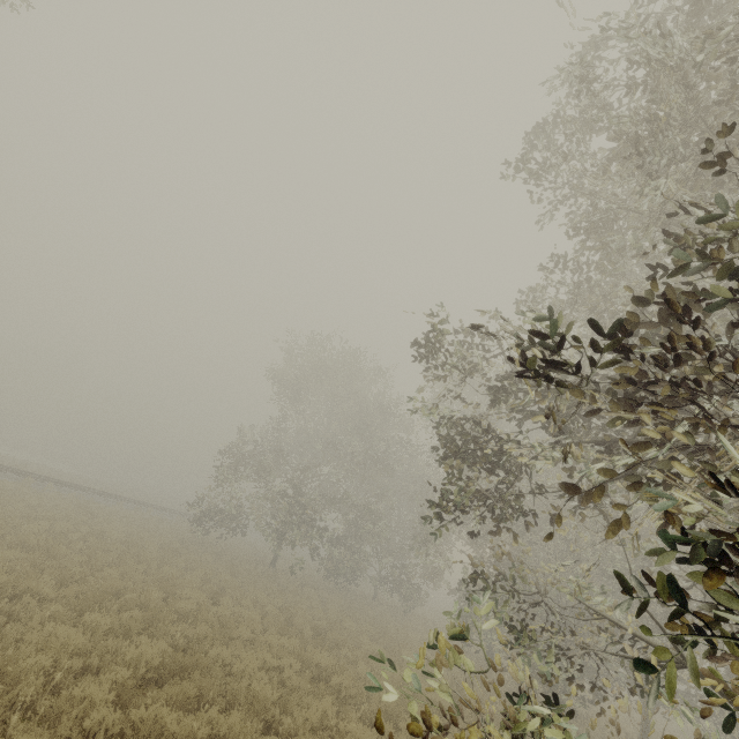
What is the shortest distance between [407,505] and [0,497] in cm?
2396

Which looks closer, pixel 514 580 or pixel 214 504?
pixel 514 580

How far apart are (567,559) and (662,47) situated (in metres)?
16.3

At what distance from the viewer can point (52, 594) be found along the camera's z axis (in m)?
8.70

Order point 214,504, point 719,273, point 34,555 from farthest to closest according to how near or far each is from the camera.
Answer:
point 214,504
point 34,555
point 719,273

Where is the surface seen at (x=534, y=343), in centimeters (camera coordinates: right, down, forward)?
(143, -23, 321)

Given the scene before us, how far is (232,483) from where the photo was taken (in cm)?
2302

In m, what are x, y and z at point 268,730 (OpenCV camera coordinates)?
(-1.95, 6.98, 7.15)

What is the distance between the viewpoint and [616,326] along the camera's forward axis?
225cm

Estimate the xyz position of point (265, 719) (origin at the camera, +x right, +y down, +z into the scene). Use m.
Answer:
(-2.04, 6.83, 7.20)

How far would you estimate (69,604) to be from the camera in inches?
343

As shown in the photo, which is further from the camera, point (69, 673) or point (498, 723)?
point (498, 723)

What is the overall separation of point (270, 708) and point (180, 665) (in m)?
1.99

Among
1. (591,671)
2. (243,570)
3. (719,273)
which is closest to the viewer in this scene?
(719,273)

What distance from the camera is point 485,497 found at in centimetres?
686

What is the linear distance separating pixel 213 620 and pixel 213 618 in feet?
0.20

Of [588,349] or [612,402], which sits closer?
[612,402]
